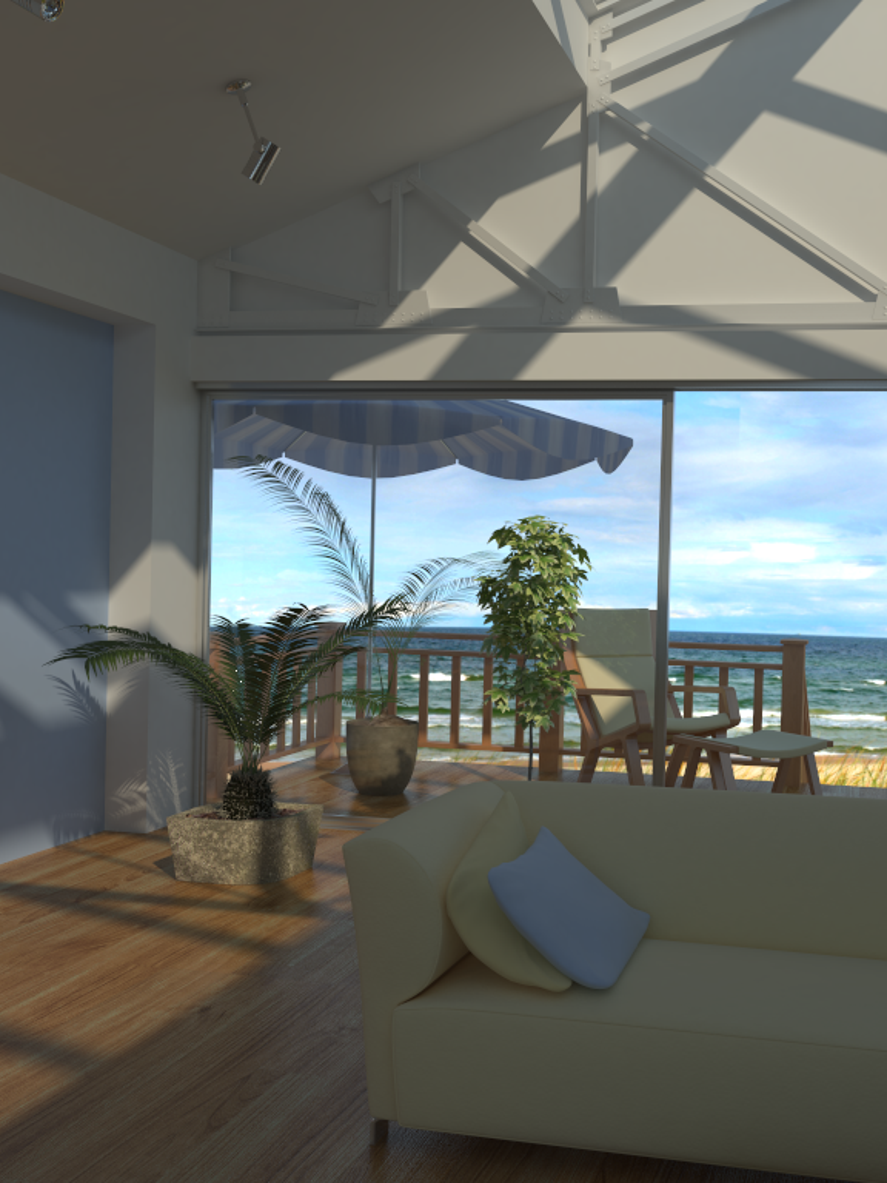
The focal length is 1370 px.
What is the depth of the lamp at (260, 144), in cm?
484.0
